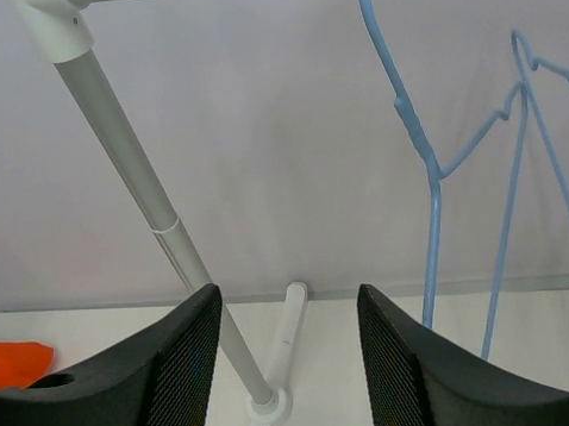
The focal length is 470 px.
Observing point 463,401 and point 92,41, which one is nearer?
point 463,401

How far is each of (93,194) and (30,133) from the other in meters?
0.104

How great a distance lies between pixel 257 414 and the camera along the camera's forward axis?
1.910 ft

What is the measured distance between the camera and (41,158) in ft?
1.901

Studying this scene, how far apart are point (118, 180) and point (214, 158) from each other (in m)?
0.136

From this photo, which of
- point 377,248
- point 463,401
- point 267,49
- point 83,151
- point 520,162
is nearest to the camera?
point 463,401

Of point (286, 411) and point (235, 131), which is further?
point (286, 411)

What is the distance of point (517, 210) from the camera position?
55.5cm

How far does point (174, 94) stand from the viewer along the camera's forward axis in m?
0.491

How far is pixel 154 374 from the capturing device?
81mm

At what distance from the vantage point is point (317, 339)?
655 mm

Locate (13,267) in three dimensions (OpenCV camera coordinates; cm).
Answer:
(-44.3, 8.9, 76.1)

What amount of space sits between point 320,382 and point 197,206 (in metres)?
0.285

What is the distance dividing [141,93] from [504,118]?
37.3cm

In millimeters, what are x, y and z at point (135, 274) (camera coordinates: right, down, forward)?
(-236, 97, 737)

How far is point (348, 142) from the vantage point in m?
0.512

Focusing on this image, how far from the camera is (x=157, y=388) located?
0.080 m

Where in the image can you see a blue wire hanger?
(432, 175)
